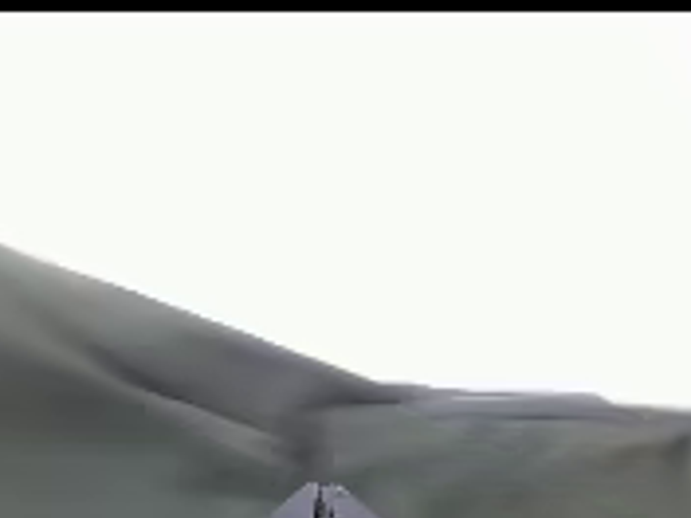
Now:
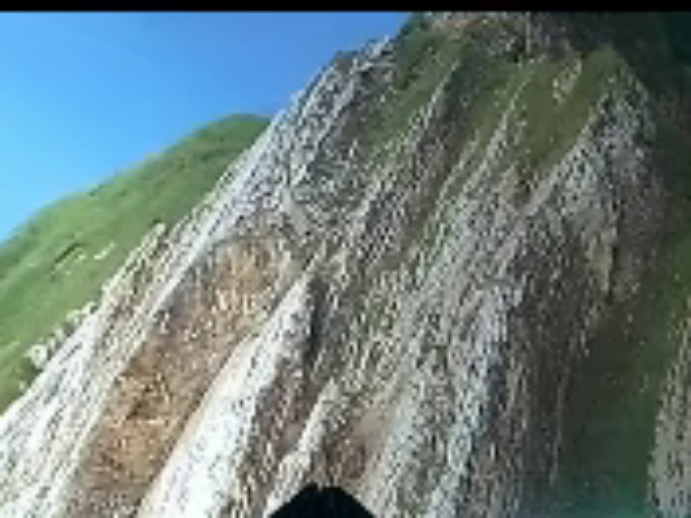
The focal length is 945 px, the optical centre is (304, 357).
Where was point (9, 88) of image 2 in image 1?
out of view
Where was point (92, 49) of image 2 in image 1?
out of view
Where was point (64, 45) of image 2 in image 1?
out of view
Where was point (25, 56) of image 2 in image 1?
out of view
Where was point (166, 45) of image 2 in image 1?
out of view
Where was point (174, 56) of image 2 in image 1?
out of view
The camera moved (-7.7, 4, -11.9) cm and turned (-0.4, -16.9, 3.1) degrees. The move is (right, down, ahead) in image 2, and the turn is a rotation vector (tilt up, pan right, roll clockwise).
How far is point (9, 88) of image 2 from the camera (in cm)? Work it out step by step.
Match in image 1: out of view, so can't triangulate
Estimated depth ≈ 45.9 cm
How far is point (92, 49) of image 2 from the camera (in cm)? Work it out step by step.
Match in image 1: out of view, so can't triangulate
Estimated depth ≈ 47.0 cm
